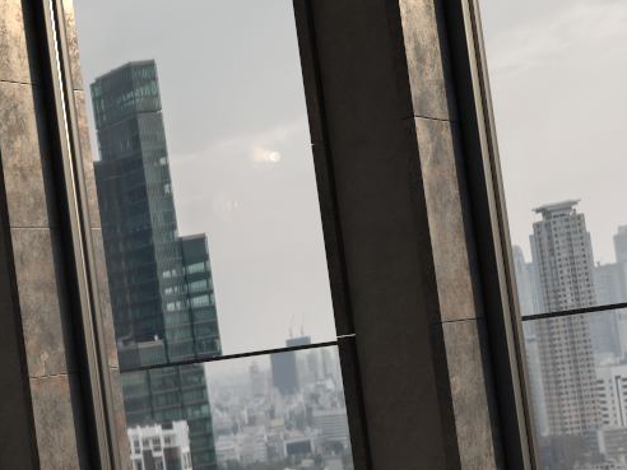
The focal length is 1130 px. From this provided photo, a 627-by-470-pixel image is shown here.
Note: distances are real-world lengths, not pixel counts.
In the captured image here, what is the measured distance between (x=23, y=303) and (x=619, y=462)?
2395 millimetres

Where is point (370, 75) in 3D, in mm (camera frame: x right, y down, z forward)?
(168, -473, 3420)

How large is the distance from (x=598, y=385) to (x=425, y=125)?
907mm

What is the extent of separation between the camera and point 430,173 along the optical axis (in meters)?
3.31

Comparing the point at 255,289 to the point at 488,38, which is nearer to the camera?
the point at 488,38

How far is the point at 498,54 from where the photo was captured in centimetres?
346

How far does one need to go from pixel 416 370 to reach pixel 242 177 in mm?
1128

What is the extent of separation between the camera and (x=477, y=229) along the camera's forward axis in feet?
11.3

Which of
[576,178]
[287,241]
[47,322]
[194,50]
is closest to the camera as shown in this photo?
[576,178]

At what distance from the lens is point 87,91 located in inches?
181

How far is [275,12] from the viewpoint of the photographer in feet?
13.1

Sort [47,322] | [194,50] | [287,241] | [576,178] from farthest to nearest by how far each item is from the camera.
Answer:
[47,322]
[194,50]
[287,241]
[576,178]

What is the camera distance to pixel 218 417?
13.7 feet

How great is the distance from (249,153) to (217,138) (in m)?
0.17

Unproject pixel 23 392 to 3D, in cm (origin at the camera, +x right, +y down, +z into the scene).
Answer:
(-115, 63, 441)

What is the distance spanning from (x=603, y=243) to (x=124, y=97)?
81.5 inches

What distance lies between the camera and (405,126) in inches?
130

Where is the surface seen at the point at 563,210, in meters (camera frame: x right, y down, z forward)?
(0.73, -0.07, 3.33)

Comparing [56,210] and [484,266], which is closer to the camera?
[484,266]

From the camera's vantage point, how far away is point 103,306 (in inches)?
179

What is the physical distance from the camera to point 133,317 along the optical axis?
445 cm

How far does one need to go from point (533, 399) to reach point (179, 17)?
6.47ft

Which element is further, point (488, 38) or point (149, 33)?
point (149, 33)
